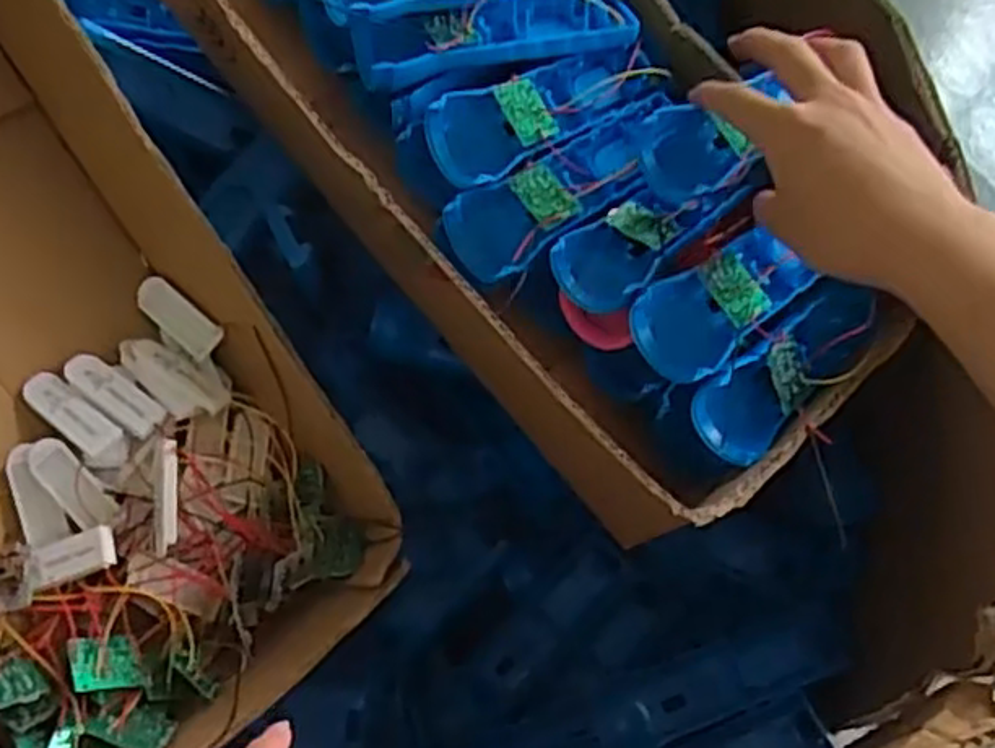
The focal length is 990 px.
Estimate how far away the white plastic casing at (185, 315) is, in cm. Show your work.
Edge pixels: (139, 285), (214, 350)
Physical span ~ 5.5 cm
Apparent span = sqrt((214 - 139)**2 + (350 - 285)**2) = 99 px
Depth = focal length * physical span / apparent span = 990 * 5.5 / 99 = 55.0 cm
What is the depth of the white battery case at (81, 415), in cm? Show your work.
Edge pixels: (30, 377), (122, 465)
Physical span ~ 6.7 cm
Apparent span = sqrt((122 - 30)**2 + (465 - 377)**2) = 127 px
Depth = focal length * physical span / apparent span = 990 * 6.7 / 127 = 52.2 cm
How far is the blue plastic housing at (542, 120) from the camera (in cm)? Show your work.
Edge pixels: (425, 141), (663, 71)
Physical span ~ 14.0 cm
Apparent span = sqrt((663 - 425)**2 + (141 - 71)**2) = 248 px
Depth = focal length * physical span / apparent span = 990 * 14.0 / 248 = 55.9 cm
